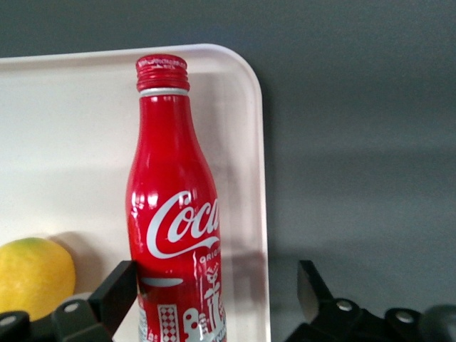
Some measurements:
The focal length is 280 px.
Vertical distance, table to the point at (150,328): 2 inches
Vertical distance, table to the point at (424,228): 0 inches
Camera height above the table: 7 inches
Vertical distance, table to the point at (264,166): 0 inches
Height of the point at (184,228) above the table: 2 inches
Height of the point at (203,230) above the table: 2 inches
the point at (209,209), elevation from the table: 2 inches
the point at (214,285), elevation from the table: 2 inches
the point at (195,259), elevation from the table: 2 inches
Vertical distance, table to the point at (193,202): 2 inches
